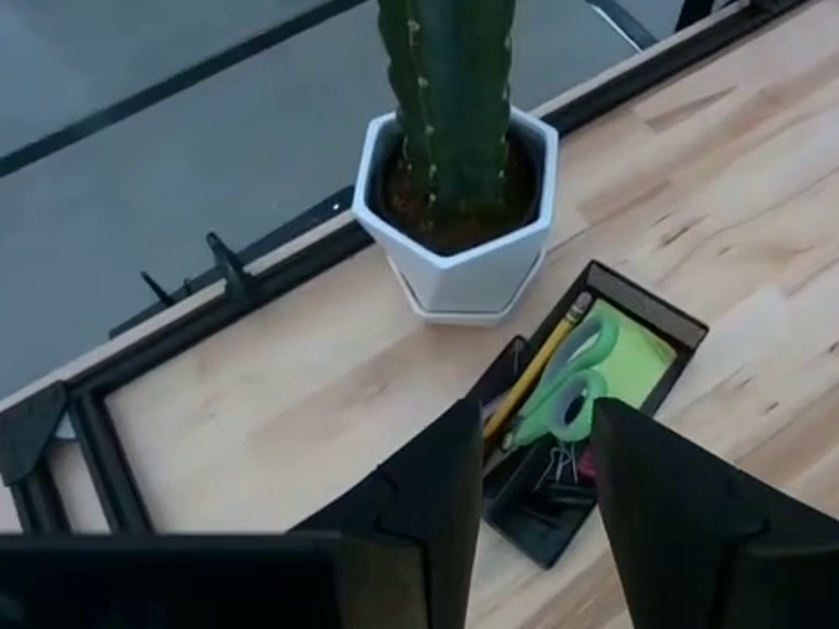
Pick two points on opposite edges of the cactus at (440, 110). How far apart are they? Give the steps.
Actual size ~ 6.1 cm
Endpoints: (397, 110), (509, 110)
Size in the image = 509 - 397 = 112 px
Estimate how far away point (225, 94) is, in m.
1.774
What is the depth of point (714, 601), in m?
0.061
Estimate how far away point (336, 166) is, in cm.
164.5
